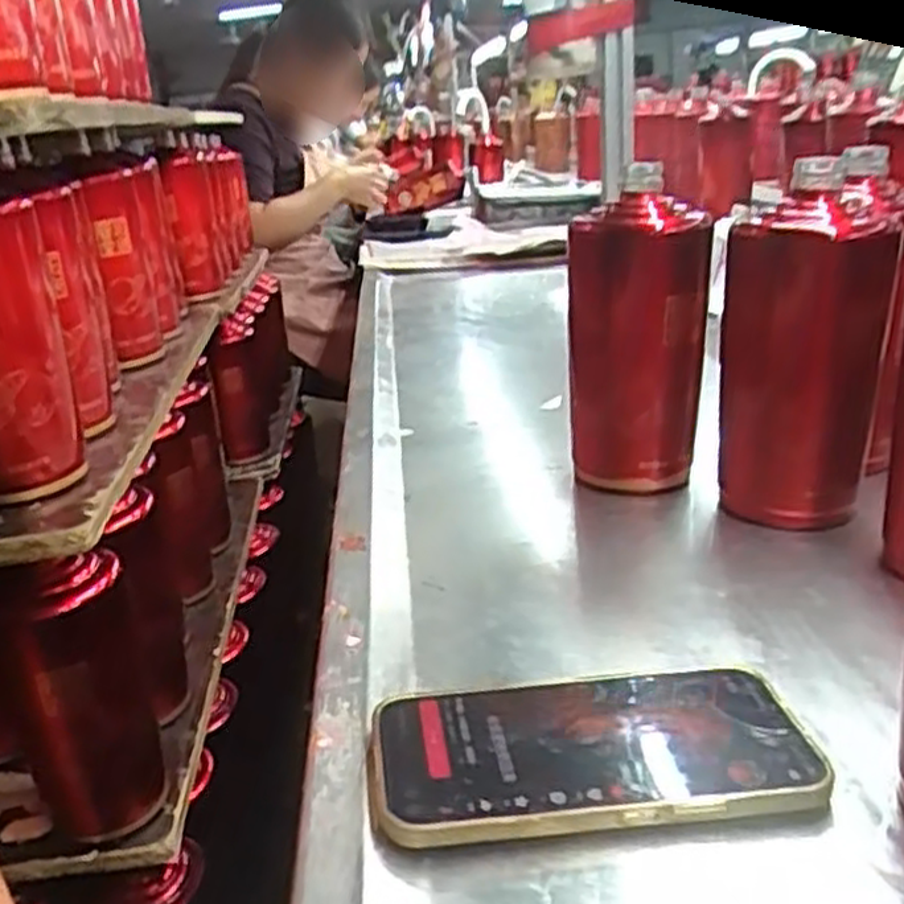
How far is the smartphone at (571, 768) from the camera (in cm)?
34.5
